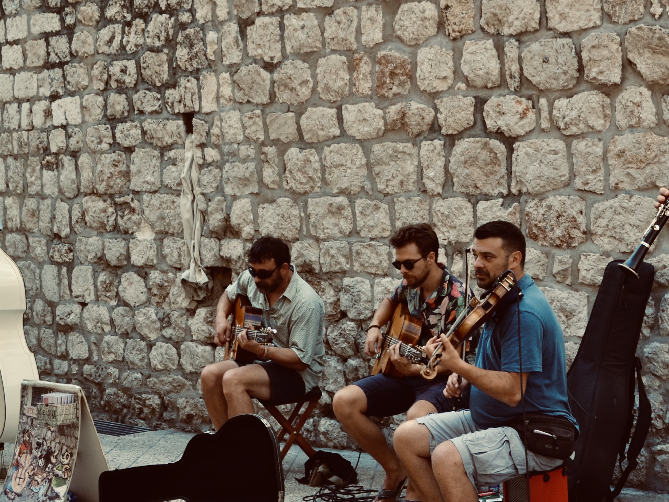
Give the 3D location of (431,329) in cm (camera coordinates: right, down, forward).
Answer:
(44, 36, 448)

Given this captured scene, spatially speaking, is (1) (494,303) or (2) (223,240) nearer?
(1) (494,303)

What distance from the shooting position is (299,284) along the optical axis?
5.05 meters

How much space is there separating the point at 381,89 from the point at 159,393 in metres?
2.47

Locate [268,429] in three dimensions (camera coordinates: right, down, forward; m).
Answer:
(-0.26, 0.70, 3.89)

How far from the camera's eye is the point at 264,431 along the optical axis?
3913 mm

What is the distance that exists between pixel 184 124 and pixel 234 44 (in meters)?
0.62

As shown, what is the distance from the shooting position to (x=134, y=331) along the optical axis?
6536mm

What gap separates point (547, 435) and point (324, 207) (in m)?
2.60

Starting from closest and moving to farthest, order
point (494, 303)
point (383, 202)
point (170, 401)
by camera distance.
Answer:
point (494, 303), point (383, 202), point (170, 401)

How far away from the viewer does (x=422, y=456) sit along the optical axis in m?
3.57

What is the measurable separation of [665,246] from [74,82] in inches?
162

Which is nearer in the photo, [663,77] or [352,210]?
[663,77]

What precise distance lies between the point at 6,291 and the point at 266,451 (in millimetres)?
1863

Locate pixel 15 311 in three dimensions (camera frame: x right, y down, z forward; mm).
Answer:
(-1592, 308, 5109)

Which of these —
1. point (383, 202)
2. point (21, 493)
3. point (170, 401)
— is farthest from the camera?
point (170, 401)

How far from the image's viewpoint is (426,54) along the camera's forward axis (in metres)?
5.18

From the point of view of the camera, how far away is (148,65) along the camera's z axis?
250 inches

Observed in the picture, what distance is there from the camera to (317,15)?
5606 mm

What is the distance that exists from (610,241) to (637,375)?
0.64 meters

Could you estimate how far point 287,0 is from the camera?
5.71 metres

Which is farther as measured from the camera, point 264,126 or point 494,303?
point 264,126

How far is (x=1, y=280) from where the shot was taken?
5040 mm
